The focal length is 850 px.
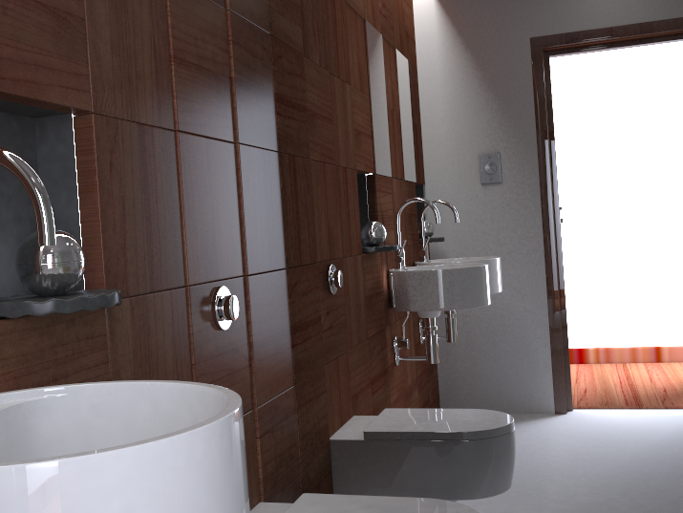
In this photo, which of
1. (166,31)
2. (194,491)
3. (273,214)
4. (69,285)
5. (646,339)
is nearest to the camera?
(194,491)

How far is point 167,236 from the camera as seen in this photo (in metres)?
1.64

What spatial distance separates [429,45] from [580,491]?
1.17 meters

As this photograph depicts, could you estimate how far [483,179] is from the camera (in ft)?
7.08

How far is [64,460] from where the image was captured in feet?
2.31

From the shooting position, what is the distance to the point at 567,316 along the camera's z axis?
2.12 m

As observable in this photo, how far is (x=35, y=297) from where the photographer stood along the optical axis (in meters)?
1.23

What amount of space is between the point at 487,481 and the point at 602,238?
0.68 metres

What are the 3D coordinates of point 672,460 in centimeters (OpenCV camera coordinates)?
(78, 48, 208)

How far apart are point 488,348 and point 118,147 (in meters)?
1.12

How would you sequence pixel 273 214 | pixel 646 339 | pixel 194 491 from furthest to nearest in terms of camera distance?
pixel 273 214 → pixel 646 339 → pixel 194 491

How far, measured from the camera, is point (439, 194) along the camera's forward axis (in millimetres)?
2187

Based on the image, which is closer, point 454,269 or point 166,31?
point 166,31

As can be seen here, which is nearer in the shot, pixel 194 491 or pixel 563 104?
pixel 194 491

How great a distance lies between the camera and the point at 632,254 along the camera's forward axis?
6.81ft

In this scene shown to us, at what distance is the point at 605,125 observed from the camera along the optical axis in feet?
6.82

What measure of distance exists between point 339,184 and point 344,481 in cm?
80

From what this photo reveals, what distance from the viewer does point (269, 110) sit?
2.24 m

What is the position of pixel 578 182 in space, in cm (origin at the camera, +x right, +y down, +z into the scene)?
(57, -18, 210)

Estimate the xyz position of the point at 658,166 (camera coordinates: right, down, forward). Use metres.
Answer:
(0.75, -0.21, 2.05)

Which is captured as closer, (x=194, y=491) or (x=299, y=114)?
(x=194, y=491)

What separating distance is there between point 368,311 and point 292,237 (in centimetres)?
29

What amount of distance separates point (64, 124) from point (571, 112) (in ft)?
4.07
